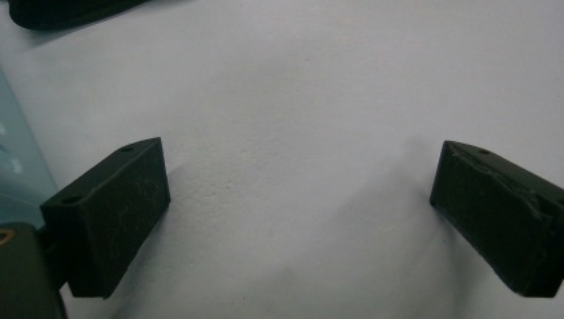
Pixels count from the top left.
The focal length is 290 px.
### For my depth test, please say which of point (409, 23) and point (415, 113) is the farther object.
point (409, 23)

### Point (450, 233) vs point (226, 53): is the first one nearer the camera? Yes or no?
yes

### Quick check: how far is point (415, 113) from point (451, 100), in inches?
roughly 0.7 inches

